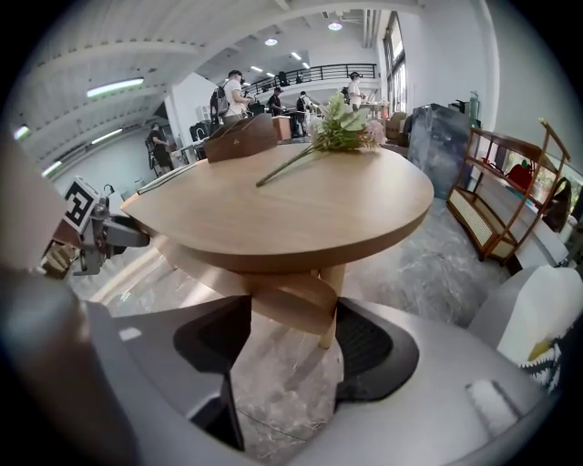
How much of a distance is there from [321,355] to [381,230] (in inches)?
17.56

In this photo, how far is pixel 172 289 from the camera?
521 millimetres

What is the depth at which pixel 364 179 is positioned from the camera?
116mm

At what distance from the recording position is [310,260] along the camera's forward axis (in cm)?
6.2

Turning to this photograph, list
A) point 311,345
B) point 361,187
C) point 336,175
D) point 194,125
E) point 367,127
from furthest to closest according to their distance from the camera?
1. point 194,125
2. point 311,345
3. point 367,127
4. point 336,175
5. point 361,187

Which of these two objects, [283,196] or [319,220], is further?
[283,196]

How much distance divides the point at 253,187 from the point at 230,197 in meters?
0.026

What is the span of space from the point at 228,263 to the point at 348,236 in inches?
2.62

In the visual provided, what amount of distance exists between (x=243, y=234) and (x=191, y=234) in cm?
4.2

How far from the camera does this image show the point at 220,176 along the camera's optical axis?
0.197m

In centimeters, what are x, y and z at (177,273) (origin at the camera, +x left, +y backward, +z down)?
(63.2, -60.2, 23.5)

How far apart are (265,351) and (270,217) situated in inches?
18.22

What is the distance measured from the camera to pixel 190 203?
12.6cm

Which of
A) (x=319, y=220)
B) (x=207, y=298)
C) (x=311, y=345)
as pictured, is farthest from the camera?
(x=207, y=298)

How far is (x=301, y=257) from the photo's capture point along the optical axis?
2.41 inches

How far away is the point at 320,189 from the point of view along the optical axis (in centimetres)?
10.6

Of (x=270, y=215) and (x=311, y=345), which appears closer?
(x=270, y=215)

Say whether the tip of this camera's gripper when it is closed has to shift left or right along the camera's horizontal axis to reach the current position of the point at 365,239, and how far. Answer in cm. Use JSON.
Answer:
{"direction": "right", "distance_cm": 4.1}

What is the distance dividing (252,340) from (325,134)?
1.963ft

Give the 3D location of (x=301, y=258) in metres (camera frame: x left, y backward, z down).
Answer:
(-0.004, -0.061, 0.012)

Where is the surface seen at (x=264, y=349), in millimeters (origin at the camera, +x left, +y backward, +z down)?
(87, -343, 369)

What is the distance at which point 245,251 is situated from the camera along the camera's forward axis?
0.064 metres

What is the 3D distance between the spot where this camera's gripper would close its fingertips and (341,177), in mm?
120

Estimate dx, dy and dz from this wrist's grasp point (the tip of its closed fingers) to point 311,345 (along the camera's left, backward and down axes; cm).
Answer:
(-6.6, -23.5, 29.6)

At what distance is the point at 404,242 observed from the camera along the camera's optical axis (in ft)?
1.948

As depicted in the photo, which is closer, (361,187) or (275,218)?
(275,218)

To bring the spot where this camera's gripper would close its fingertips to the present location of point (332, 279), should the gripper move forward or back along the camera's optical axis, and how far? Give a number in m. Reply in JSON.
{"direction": "forward", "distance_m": 0.061}
